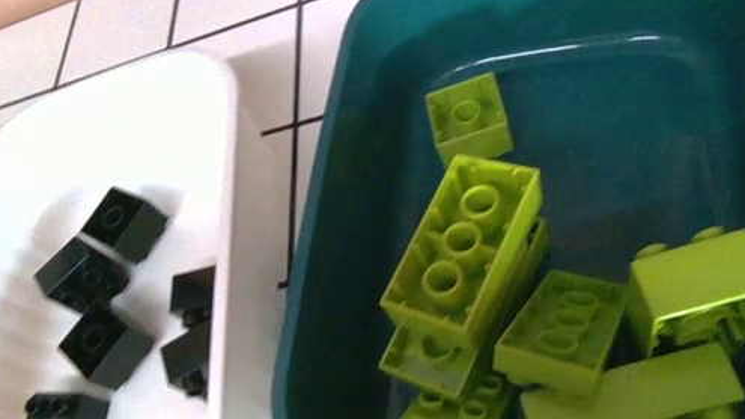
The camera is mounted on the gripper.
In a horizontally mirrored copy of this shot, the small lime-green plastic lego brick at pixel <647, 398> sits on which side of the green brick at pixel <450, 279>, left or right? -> left
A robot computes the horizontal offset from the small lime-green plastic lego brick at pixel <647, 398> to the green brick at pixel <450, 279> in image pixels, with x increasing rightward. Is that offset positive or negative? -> negative
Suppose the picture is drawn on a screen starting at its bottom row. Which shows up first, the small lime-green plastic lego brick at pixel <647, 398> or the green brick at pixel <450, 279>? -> the small lime-green plastic lego brick
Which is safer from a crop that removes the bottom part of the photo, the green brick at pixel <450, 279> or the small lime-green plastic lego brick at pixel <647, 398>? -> the green brick
